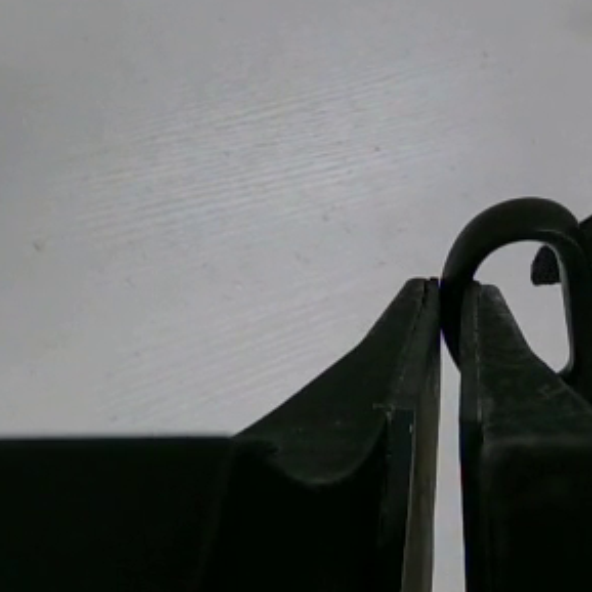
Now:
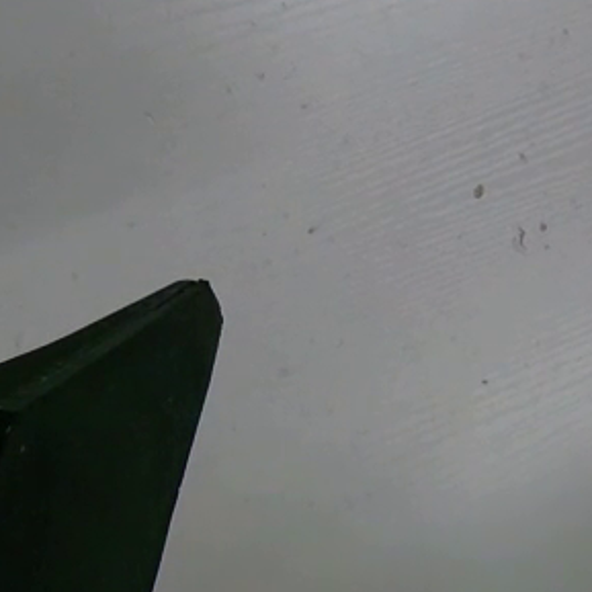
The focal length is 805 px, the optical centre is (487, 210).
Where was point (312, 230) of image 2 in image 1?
hidden
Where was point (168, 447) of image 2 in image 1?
on the gripper
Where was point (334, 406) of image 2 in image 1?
out of view
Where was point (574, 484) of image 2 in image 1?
out of view
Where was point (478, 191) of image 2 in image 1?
hidden
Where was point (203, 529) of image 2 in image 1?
out of view
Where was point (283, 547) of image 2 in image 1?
out of view
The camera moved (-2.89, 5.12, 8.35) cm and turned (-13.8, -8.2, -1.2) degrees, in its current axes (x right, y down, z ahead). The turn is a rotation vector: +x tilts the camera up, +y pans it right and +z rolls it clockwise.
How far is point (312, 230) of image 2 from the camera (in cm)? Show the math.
Same point in image 1: hidden, so can't triangulate
Depth ≈ 31.6 cm
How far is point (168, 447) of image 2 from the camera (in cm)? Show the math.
Same point in image 1: it moves with the camera, so can't triangulate
Depth ≈ 12.8 cm
